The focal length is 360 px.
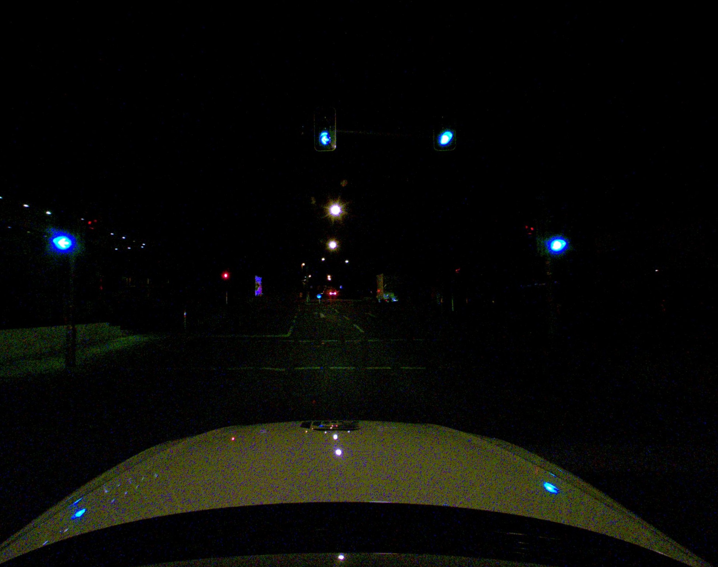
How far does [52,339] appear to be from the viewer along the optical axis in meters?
8.02

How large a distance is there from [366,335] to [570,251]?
23.7 meters

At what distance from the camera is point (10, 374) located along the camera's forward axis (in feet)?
19.1

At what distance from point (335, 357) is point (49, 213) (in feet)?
22.3

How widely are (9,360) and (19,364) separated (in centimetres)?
39

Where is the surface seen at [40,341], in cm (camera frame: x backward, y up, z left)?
(-767, -135, 740)

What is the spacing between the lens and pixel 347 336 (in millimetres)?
12114

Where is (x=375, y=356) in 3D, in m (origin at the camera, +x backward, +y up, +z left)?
(-8.37, -1.69, -0.38)

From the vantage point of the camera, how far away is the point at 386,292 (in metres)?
31.7

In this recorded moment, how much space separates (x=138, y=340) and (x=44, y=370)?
4.03m

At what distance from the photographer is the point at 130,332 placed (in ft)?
36.6

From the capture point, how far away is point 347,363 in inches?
295

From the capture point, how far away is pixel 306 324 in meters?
16.4

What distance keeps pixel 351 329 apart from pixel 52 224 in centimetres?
988

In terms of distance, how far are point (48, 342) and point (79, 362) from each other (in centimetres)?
175

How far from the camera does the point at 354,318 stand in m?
19.4

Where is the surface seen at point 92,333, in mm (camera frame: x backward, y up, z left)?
(-9424, -1400, 7521)

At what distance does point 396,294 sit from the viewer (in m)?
31.7
